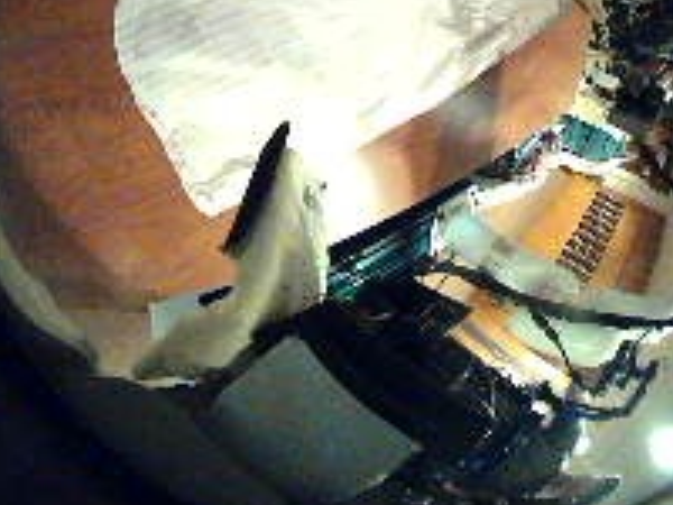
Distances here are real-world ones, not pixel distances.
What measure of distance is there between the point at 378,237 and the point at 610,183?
22.088 ft

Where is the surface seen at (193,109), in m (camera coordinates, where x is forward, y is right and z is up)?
(0.141, -0.096, 0.075)

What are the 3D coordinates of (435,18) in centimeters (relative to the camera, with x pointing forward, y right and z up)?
(14.2, 7.9, 19.3)

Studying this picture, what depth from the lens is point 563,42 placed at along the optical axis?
0.828 ft

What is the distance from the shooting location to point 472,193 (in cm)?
53.2

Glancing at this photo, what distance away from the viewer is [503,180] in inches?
31.65

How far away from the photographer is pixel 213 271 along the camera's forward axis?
0.281m

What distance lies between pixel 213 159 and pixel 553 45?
575 mm

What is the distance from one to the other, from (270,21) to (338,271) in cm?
40.3

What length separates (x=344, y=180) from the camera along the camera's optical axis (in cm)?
26.4

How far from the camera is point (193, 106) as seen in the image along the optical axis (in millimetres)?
139

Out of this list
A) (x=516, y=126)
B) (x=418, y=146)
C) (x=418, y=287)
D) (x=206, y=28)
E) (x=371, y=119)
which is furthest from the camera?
(x=418, y=287)

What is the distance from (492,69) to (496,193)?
0.720 m

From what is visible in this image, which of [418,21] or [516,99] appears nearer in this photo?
[418,21]

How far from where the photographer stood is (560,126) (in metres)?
0.715

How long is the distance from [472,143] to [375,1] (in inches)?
10.91

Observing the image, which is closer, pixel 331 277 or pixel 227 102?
pixel 227 102

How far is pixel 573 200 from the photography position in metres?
4.123

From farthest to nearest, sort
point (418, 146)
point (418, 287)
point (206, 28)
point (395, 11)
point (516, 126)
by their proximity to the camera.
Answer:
1. point (418, 287)
2. point (516, 126)
3. point (418, 146)
4. point (395, 11)
5. point (206, 28)

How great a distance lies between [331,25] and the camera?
0.129 meters

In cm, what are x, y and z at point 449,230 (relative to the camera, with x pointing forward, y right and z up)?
(54.2, 23.8, 3.4)

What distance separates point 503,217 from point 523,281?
10.650 feet

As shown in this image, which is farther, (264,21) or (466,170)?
(466,170)
